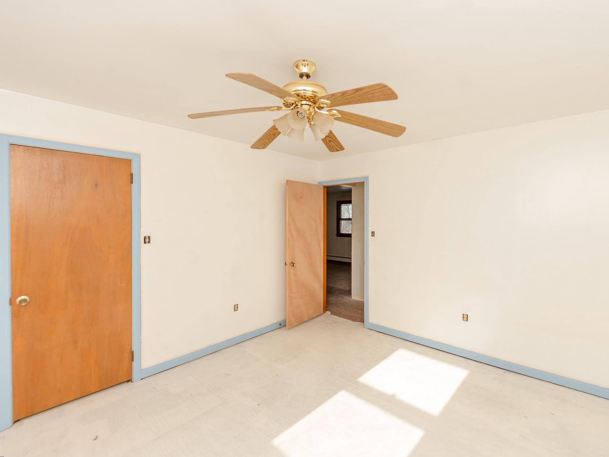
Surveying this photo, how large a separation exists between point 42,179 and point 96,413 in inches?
73.4

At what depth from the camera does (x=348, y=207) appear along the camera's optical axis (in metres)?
9.01

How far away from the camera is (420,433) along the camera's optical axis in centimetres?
205

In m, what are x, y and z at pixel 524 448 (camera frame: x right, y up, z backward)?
(1.46, -1.47, -1.93)

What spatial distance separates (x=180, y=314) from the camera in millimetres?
2943

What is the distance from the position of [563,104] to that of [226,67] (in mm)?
2642

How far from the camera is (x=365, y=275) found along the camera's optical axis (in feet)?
13.4

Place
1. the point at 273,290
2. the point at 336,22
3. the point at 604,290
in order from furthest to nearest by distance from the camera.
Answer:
the point at 273,290 → the point at 604,290 → the point at 336,22

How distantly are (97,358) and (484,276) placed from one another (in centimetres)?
383

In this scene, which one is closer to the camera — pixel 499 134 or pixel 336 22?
pixel 336 22

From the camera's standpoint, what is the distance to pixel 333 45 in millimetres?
1527

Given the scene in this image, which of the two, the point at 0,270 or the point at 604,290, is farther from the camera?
the point at 604,290

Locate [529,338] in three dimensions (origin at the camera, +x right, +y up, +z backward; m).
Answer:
(2.20, -1.08, -2.86)

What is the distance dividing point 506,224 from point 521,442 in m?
1.90

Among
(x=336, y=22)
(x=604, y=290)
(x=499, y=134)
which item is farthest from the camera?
(x=499, y=134)

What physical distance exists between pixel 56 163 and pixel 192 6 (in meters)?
1.82

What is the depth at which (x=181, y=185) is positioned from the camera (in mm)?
2949

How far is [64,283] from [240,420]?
5.82ft

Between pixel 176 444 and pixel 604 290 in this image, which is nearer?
pixel 176 444

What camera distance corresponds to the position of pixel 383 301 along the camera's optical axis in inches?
154

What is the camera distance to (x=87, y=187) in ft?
7.74

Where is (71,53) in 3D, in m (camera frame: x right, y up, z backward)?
(-1.32, 0.98, -1.60)

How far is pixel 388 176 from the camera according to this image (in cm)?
384
